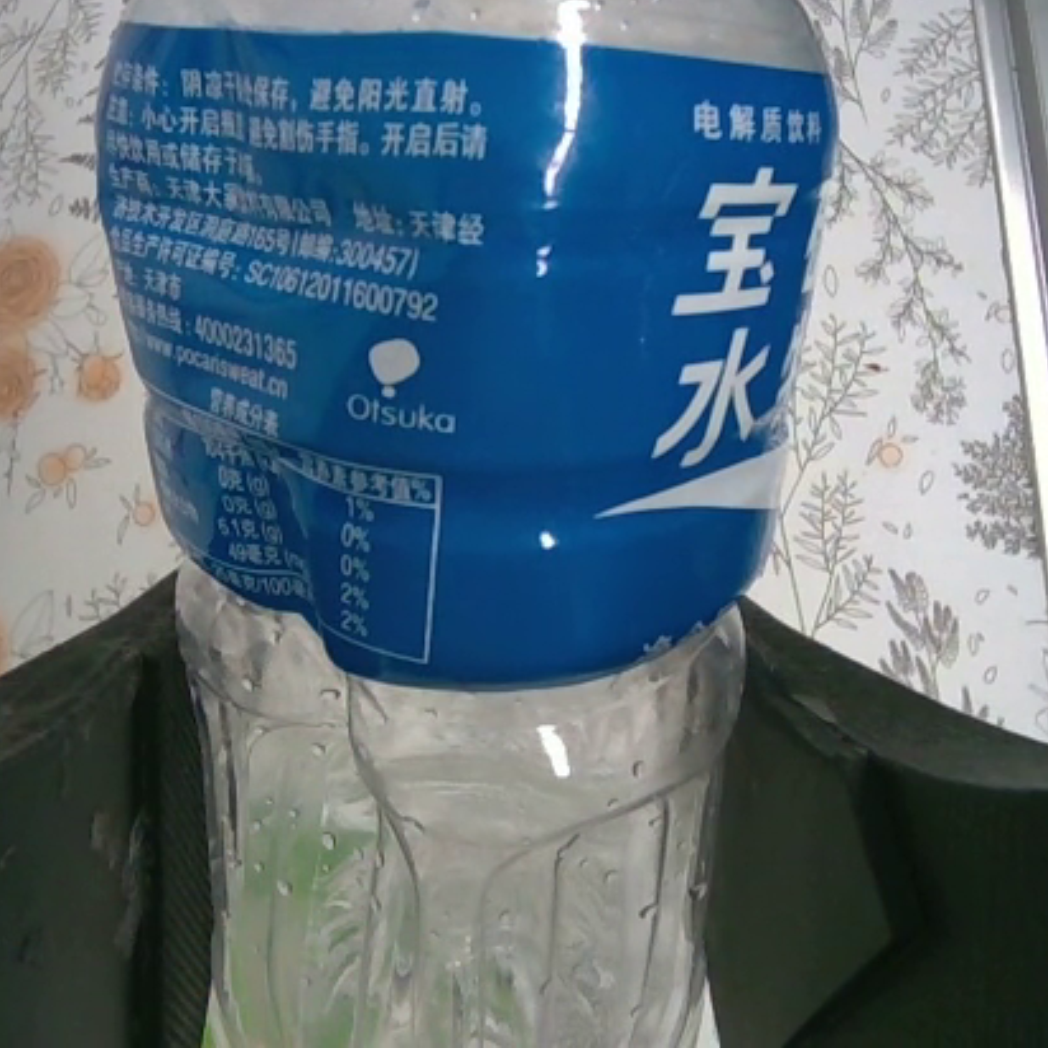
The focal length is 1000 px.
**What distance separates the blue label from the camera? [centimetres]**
6.4 cm

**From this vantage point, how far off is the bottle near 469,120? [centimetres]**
6.1 cm

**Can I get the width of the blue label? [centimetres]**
5.1 cm

